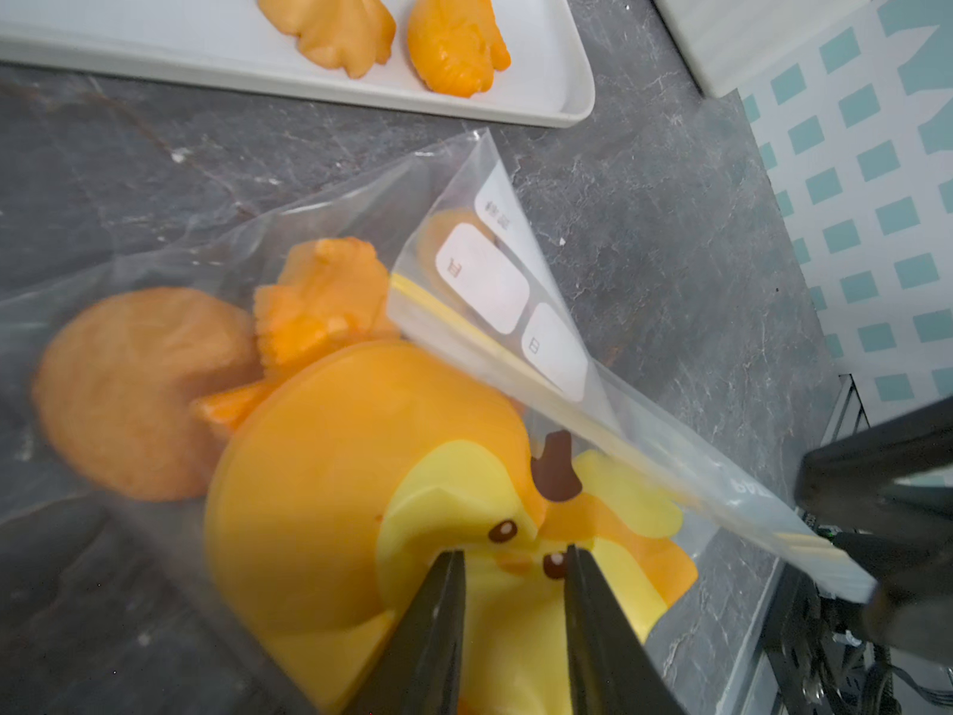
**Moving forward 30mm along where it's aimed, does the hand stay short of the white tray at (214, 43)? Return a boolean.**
true

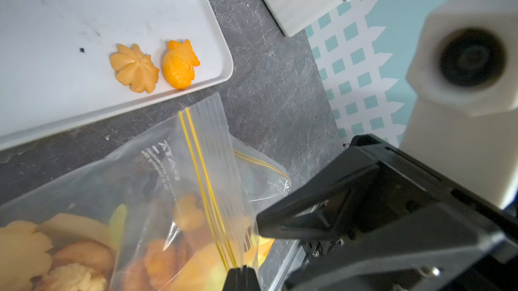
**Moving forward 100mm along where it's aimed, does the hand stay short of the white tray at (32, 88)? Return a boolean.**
false

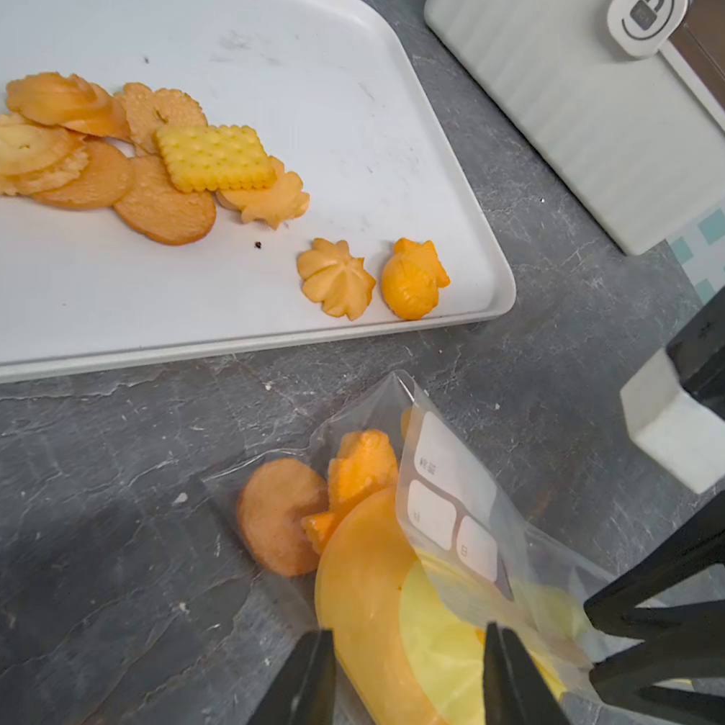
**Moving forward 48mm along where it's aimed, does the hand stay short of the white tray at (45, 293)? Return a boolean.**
true

